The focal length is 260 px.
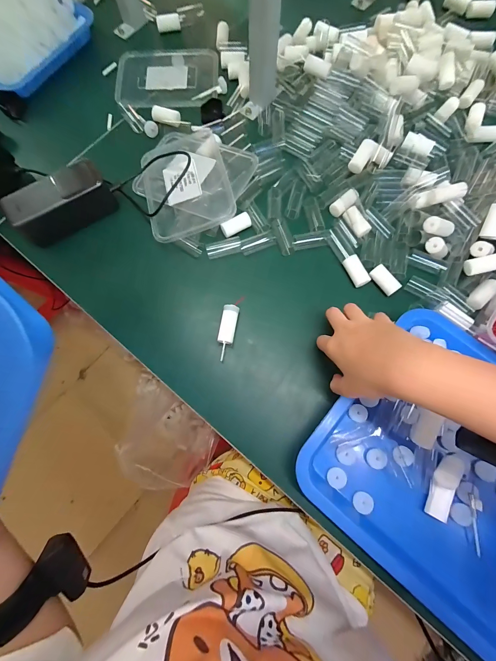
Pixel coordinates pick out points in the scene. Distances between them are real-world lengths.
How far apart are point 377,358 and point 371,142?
337 millimetres

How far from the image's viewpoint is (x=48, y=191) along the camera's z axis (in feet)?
1.191

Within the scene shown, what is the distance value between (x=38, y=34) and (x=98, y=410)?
1.101 metres

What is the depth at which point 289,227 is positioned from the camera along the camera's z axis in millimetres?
378

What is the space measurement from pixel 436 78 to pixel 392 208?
261mm

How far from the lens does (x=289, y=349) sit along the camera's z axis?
1.133ft

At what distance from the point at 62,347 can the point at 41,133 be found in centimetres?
77.1

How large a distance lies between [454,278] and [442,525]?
0.298 metres

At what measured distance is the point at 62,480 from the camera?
3.537 feet

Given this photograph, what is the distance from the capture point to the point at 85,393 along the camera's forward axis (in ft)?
3.553

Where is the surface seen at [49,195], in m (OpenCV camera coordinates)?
(-0.272, -0.185, 0.363)

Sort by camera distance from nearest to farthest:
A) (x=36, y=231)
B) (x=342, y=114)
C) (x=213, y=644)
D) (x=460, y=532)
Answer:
(x=213, y=644) < (x=460, y=532) < (x=36, y=231) < (x=342, y=114)

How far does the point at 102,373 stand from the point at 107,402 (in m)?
0.126

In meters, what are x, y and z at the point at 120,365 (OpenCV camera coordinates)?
(-0.536, 0.147, 1.109)

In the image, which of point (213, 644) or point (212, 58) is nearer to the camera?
point (213, 644)

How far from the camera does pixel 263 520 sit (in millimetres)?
426

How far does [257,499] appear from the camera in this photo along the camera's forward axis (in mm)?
454

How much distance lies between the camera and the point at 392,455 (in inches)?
11.98

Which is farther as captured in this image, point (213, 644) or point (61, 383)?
point (61, 383)

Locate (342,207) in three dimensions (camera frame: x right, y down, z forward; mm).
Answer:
(134, -175, 375)

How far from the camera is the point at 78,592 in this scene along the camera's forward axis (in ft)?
1.032

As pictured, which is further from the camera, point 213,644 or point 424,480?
point 424,480

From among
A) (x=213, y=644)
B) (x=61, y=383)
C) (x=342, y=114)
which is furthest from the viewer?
(x=61, y=383)
